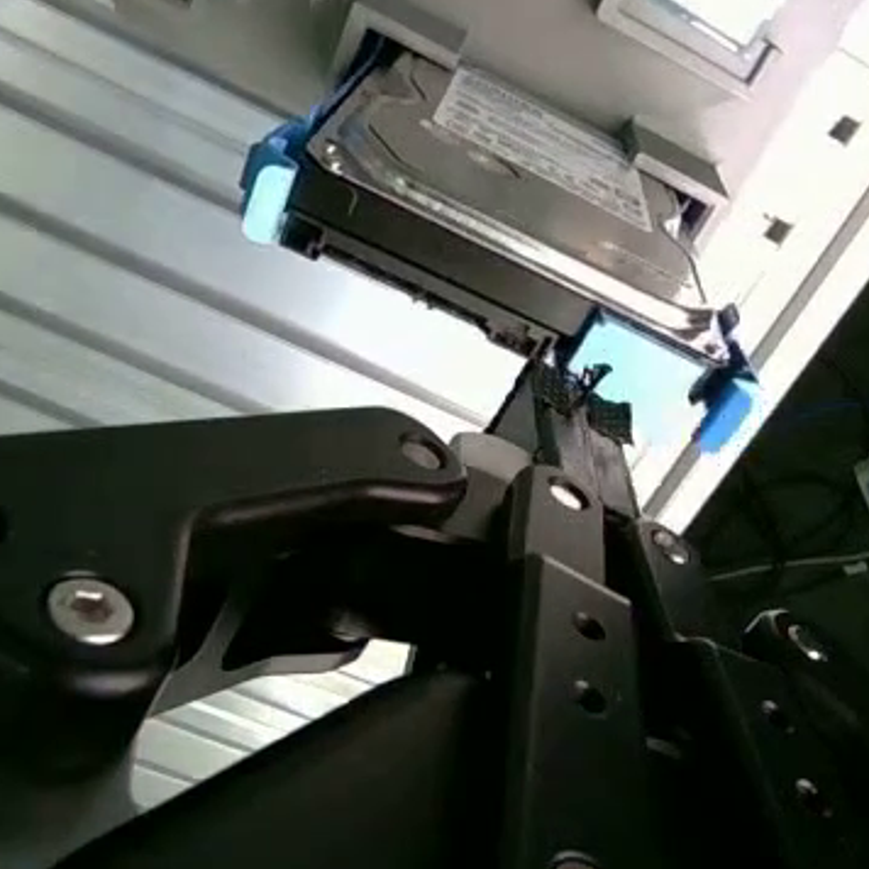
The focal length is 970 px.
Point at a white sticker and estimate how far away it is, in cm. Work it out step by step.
Location: (482, 108)
Edges: (448, 93), (643, 193)
Span in pixels = √((643 − 448)² + (193 − 93)²) = 219 px
Real span ≈ 6.1 cm
Depth = focal length × real span ÷ span in pixels = 970 × 6.1 ÷ 219 = 27.0 cm
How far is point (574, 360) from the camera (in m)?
0.206
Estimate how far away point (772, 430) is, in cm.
130.0
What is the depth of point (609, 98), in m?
0.315
